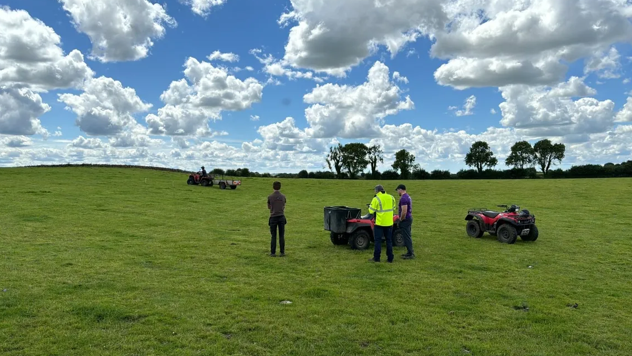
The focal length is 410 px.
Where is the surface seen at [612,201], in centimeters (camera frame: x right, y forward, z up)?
(2277, 3130, -184)

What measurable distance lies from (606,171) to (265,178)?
207 feet

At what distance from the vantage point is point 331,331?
6.32m

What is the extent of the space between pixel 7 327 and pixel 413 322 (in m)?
6.43

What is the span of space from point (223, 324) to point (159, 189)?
102 ft

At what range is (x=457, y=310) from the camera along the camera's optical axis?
7468 millimetres

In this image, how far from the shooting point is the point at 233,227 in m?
18.1

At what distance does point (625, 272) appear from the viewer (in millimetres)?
10718

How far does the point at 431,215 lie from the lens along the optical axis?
2400cm

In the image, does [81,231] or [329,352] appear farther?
[81,231]

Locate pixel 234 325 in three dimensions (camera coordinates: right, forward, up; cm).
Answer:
(-131, 645, -236)

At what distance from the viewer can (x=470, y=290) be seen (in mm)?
8773

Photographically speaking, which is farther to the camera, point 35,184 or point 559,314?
point 35,184

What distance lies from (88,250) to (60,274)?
3.06 m

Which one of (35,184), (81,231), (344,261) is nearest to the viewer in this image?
(344,261)

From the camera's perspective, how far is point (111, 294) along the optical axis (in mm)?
7947

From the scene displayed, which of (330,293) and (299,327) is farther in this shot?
(330,293)

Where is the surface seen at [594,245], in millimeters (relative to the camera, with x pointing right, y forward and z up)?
(10071, 14737, -2430)

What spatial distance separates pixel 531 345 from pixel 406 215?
6164 mm

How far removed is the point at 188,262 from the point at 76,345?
17.5 feet

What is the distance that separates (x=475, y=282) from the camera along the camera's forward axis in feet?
31.1

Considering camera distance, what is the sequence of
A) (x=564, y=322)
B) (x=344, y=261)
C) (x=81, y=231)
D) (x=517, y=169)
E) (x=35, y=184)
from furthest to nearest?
(x=517, y=169), (x=35, y=184), (x=81, y=231), (x=344, y=261), (x=564, y=322)

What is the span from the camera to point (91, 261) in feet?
35.3
